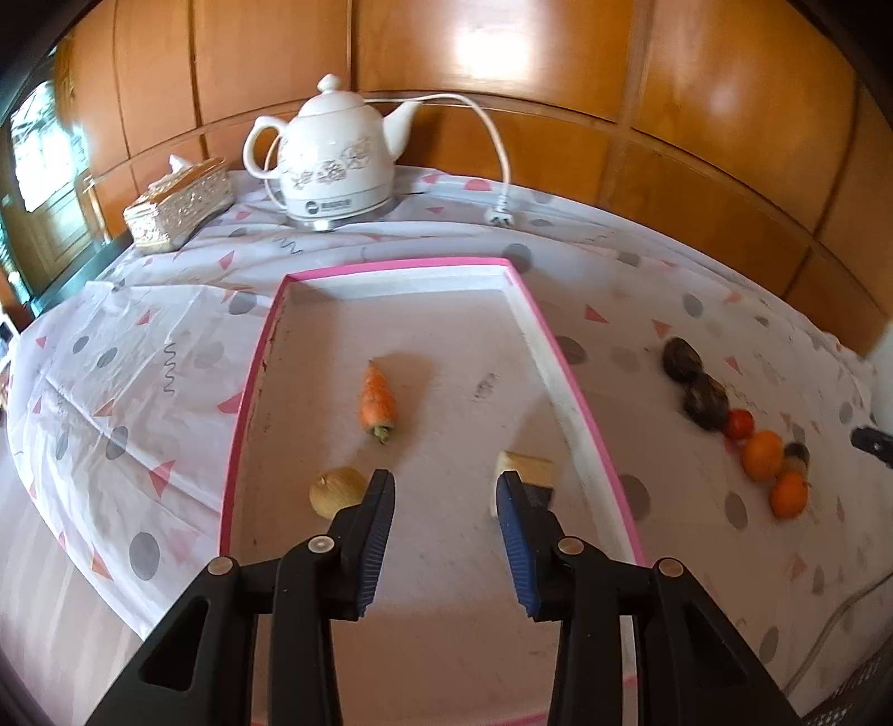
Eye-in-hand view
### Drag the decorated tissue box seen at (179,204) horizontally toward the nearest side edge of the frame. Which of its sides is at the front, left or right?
left

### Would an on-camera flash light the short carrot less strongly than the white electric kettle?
no

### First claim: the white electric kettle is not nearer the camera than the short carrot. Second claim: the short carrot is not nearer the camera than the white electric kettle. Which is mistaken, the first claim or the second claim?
the second claim

